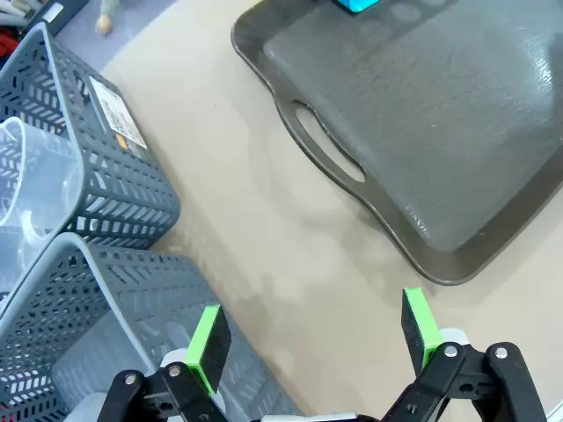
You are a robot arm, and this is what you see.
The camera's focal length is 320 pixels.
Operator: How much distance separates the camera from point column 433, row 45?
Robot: roughly 233 millimetres
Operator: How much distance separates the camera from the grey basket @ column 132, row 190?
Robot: roughly 208 millimetres
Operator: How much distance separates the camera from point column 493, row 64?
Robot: roughly 218 millimetres
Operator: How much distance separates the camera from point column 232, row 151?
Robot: roughly 271 millimetres
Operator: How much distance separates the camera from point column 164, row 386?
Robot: roughly 88 millimetres
